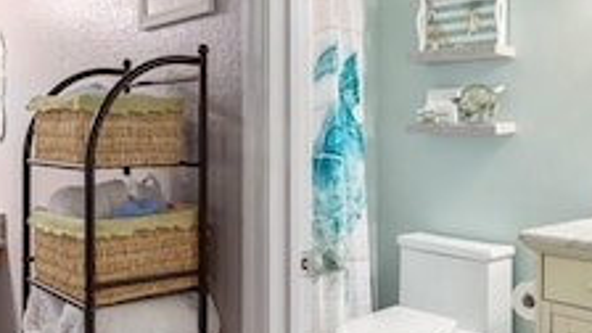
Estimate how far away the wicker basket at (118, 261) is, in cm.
139.6
